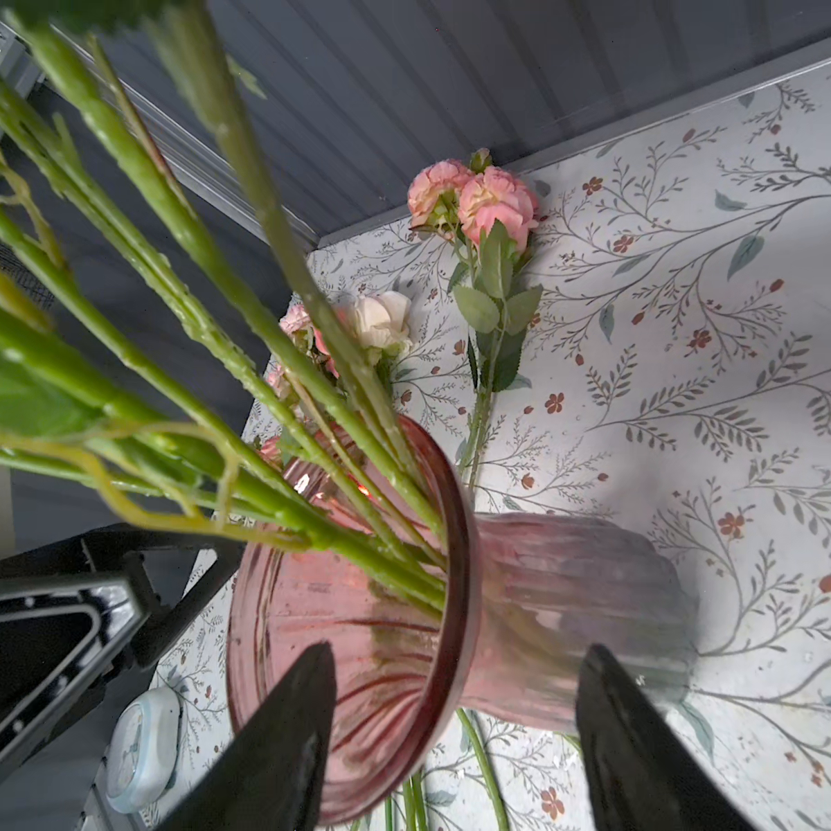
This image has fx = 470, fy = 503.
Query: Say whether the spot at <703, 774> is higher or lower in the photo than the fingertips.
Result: The spot at <703, 774> is lower in the photo.
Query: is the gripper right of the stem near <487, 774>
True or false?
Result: False
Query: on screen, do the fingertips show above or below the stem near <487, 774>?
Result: The fingertips appear above the stem near <487, 774> in the photo.
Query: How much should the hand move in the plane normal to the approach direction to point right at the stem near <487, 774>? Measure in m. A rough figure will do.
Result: The sideways and vertical offset from the gripper's axis to the stem near <487, 774> is 0.02 m right and 0.24 m down.
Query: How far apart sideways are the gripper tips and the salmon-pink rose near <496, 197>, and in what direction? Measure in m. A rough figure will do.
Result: Roughly 0.04 m right for the salmon-pink rose near <496, 197>.
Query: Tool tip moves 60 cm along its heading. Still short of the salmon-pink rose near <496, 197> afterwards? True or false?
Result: False
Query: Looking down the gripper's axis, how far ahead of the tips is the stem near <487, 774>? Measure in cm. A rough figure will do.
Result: I'd say 10 cm.
